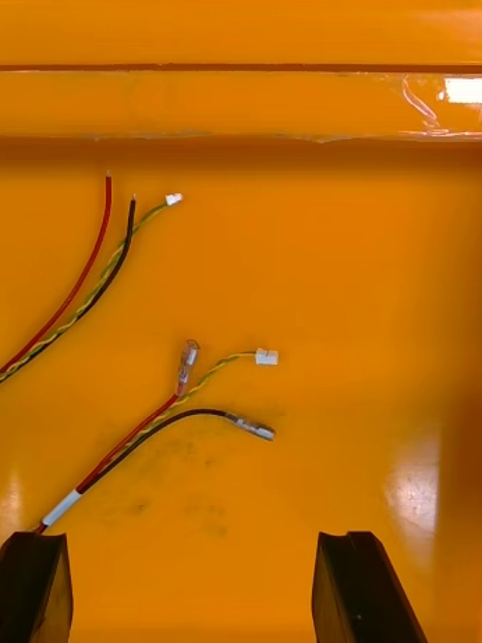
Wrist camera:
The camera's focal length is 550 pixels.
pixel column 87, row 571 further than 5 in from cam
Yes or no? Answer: yes
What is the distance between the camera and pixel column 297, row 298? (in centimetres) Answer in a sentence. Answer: Seen from the camera, pixel column 297, row 298 lies at a depth of 21.9 cm.
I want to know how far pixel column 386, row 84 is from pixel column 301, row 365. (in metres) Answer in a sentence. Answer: Between pixel column 386, row 84 and pixel column 301, row 365, the distance is 0.123 m.
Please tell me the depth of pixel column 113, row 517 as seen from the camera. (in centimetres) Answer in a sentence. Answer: The distance between the lens and pixel column 113, row 517 is 24.7 cm.
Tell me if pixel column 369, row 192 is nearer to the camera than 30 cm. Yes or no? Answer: yes
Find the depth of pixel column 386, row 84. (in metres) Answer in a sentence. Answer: Measured from the camera, pixel column 386, row 84 is 0.133 m away.
